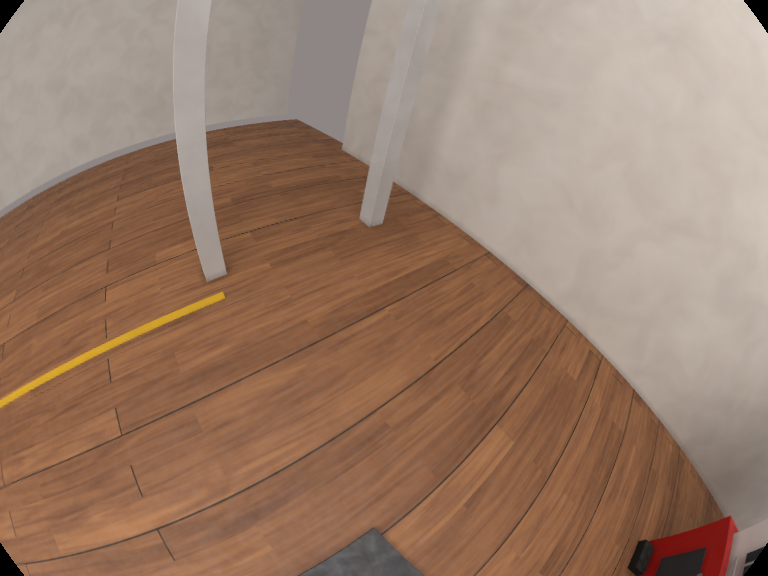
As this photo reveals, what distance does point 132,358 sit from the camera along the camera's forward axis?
0.850m

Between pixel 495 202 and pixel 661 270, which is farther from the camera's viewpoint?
pixel 495 202

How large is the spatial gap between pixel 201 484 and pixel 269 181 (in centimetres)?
215.6

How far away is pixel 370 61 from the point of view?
206.6 cm

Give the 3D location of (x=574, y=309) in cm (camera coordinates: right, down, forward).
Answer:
(131.3, 14.8, 160.0)

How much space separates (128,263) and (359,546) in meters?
1.857

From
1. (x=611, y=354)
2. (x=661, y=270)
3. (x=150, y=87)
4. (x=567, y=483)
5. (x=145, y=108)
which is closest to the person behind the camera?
(x=567, y=483)

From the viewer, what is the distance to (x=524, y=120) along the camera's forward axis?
139.4cm

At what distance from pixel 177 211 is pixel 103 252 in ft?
2.111

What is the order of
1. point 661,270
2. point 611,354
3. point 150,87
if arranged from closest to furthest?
1. point 661,270
2. point 611,354
3. point 150,87

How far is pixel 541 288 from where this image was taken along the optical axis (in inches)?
69.39

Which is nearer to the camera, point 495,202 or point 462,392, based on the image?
point 462,392

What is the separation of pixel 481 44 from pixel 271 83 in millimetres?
3504

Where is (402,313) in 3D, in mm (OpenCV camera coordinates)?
(93, 129, 1395)

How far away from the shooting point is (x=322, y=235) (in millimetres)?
1700

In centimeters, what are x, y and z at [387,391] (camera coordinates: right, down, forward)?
(1.4, 42.4, 108.3)

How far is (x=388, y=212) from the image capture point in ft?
6.775

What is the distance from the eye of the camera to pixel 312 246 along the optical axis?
1607mm

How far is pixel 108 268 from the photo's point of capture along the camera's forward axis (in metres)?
1.103

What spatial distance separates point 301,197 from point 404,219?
31.70 inches

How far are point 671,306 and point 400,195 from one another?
2.244 meters

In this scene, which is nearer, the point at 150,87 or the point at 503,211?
the point at 503,211

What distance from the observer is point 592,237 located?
4.445 ft
